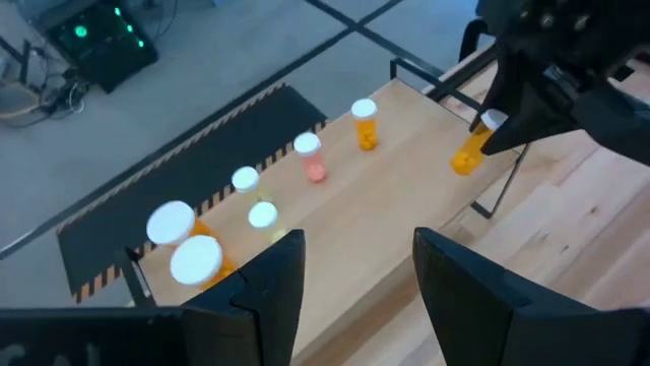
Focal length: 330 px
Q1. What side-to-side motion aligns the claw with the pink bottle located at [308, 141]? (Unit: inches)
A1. left: 1.3 in

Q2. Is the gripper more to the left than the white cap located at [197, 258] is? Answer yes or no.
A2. no

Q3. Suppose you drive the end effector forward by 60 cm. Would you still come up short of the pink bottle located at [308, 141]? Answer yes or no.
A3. no

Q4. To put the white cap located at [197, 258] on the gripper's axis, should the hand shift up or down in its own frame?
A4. down

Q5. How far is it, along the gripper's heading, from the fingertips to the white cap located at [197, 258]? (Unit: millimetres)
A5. around 152 mm

